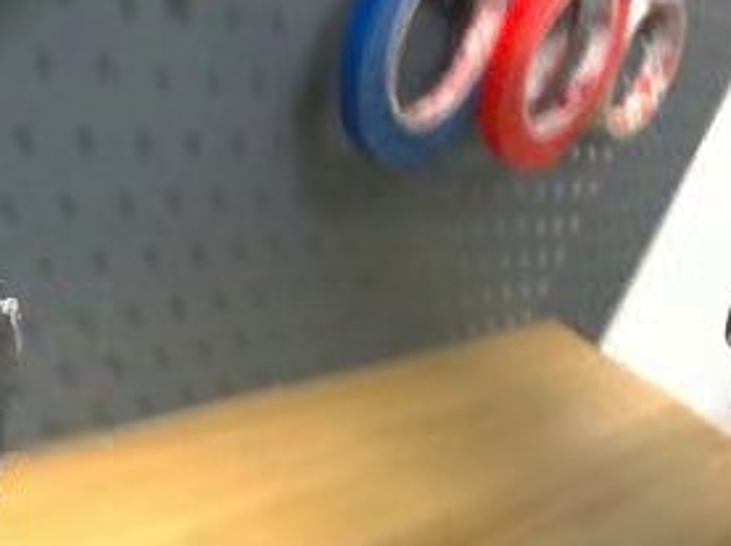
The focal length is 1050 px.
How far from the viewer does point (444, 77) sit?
421mm

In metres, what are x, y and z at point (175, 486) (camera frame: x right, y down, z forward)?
(-0.076, 0.085, 0.411)

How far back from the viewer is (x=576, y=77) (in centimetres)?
48.6

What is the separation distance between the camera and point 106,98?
313 mm

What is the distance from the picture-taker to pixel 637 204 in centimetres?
71.8

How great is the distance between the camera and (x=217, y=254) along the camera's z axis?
0.404 meters

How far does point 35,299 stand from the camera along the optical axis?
1.123ft

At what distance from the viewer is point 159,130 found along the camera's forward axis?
33.9 cm

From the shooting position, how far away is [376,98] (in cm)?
37.9

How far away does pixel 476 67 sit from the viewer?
0.418 m

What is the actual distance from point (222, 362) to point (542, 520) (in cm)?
17.0

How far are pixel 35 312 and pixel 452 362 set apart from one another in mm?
308

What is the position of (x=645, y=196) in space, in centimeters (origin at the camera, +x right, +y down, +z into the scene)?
(18.7, -5.2, 72.0)

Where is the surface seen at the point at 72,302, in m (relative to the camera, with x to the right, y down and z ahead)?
(-0.103, 0.010, 0.357)

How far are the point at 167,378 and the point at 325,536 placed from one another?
0.299ft

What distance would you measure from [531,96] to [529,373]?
21.6cm

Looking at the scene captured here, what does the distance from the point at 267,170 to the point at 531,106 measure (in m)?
0.136

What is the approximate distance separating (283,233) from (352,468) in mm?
115
